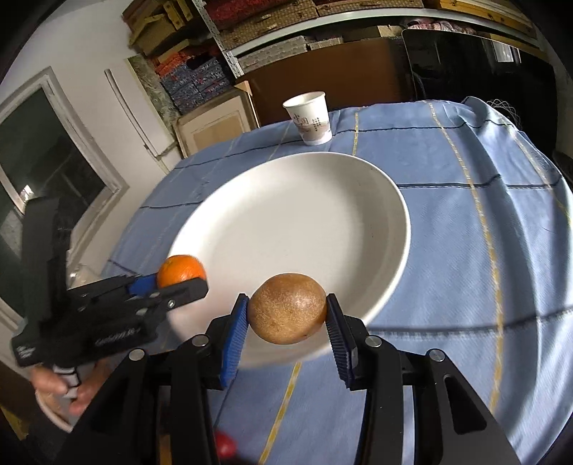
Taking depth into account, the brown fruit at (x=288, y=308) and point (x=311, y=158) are 215 millimeters apart.
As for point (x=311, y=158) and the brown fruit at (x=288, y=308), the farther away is point (x=311, y=158).
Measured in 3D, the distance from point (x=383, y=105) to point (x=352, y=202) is 294 millimeters.
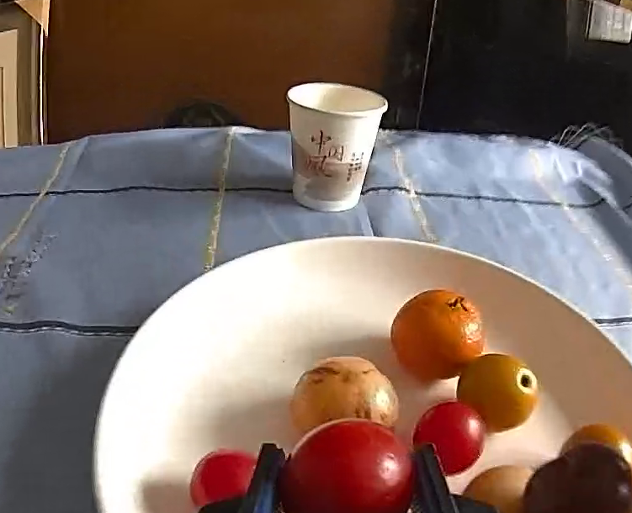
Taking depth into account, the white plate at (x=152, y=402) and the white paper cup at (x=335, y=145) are 224 millimeters apart.
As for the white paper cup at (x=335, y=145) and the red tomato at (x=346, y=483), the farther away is the white paper cup.
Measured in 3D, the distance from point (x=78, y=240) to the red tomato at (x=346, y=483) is 306 millimeters.
